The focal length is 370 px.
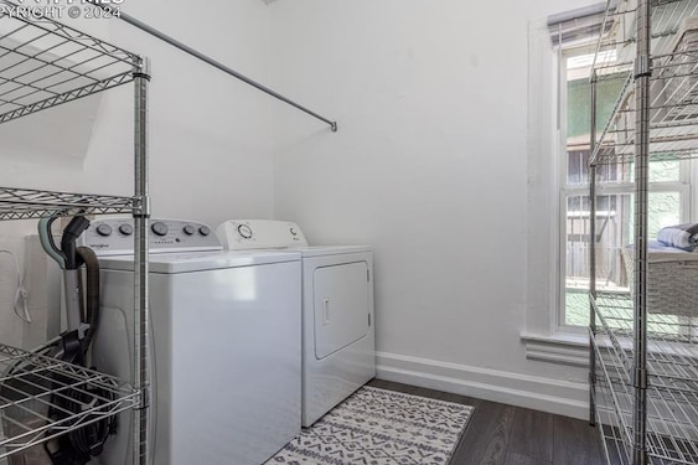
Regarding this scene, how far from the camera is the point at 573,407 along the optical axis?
1.66m

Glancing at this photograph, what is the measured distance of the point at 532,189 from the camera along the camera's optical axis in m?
1.80

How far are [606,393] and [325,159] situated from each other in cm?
192

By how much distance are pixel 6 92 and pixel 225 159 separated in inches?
43.1

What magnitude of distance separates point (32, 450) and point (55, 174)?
3.32 ft

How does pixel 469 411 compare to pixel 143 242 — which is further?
pixel 469 411

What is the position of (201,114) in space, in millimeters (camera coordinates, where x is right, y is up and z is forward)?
(-841, 675, 2201)

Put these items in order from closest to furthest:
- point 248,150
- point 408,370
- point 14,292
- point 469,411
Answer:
point 14,292
point 469,411
point 408,370
point 248,150

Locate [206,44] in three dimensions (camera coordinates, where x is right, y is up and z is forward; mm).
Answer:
(-825, 1097, 2241)

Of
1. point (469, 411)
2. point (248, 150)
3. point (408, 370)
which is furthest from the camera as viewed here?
point (248, 150)

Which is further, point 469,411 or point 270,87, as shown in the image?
point 270,87

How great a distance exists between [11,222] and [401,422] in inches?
68.6

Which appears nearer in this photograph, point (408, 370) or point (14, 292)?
point (14, 292)

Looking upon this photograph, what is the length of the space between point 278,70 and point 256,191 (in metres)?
0.87

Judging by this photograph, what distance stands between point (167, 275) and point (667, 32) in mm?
1868

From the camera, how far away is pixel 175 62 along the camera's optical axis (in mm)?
2066

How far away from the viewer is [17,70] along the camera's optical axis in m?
1.34

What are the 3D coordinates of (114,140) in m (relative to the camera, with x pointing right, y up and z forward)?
(-1.08, 0.42, 1.79)

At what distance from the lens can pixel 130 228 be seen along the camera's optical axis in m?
1.54

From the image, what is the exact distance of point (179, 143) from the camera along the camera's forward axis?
2.08m

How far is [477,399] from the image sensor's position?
1.86 meters

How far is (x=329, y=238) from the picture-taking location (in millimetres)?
2365

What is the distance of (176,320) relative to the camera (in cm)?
114
